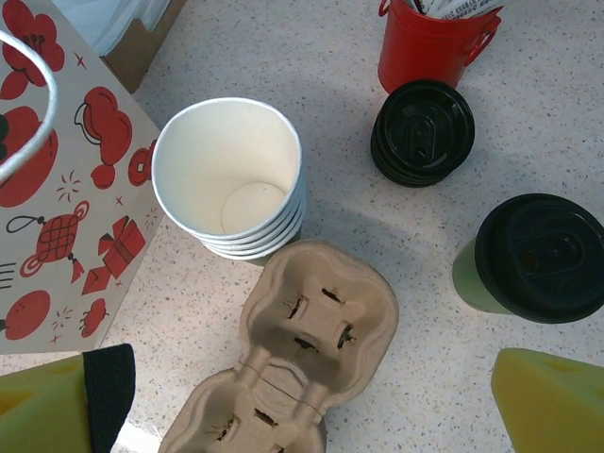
Give the depth of the point at <364, 319> relative to the camera. Answer in metres. Format: JSON -> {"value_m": 0.293}
How much is the distance from the point at <364, 319> to the point at <278, 353>? Answer in metres. Format: JSON -> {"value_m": 0.073}
So how far away from us is the point at <524, 242> in this picture? Answer in metres. Format: JSON -> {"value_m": 0.238}
Give me the range from the camera to the point at <278, 353>. Answer in metres. Format: JSON -> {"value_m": 0.271}
How much distance separates the camera from the point at <145, 335>? Answer in metres. Format: JSON -> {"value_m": 0.358}
